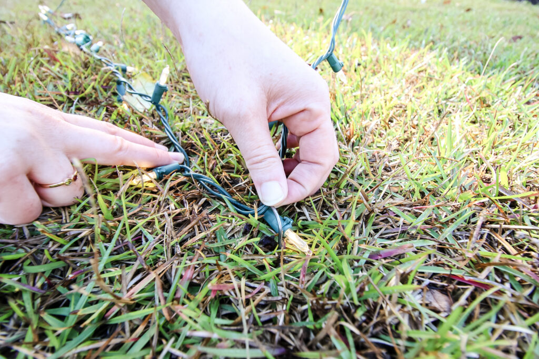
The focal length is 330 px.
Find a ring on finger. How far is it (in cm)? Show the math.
Position in the image: (63, 182)
Endpoints: (41, 186), (78, 176)
Size in pixels = √((78 − 41)² + (186 − 176)²) = 38 px
Physical size ≈ 1.8 cm
Depth = focal length × physical size / size in pixels = 330 × 1.8 / 38 = 15.6 cm
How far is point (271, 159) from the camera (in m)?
0.15
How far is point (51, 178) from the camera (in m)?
0.15
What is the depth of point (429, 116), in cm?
21.3
